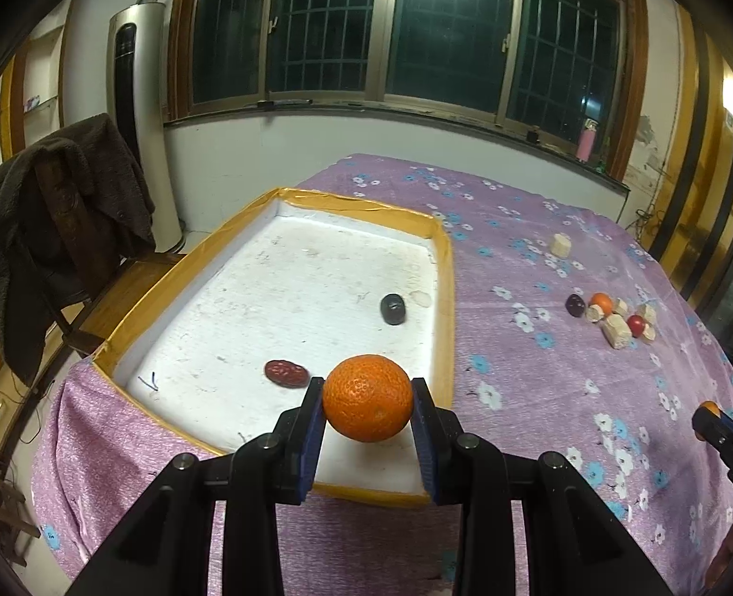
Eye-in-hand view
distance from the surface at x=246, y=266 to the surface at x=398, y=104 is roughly 130.5 cm
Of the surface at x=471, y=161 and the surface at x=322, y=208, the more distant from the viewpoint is the surface at x=471, y=161.
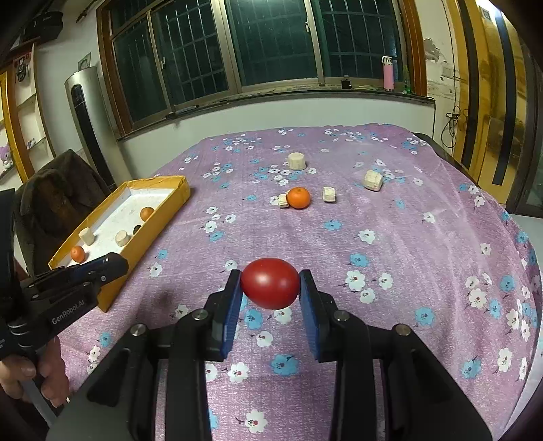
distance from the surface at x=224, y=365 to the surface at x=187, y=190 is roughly 34.1 cm
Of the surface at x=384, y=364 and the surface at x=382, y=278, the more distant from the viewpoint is the surface at x=382, y=278.
